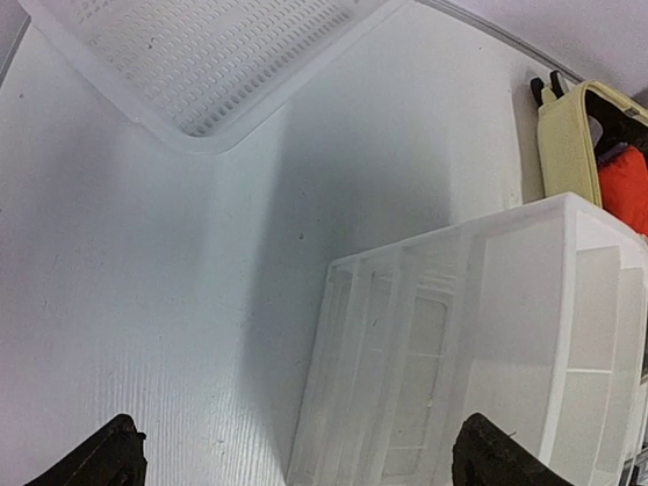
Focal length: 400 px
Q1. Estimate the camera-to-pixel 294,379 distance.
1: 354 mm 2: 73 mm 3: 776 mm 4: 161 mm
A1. 1

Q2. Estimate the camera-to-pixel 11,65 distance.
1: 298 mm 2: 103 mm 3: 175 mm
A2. 1

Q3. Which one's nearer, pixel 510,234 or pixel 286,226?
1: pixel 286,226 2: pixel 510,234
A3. 2

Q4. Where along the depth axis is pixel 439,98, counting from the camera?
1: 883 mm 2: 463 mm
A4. 2

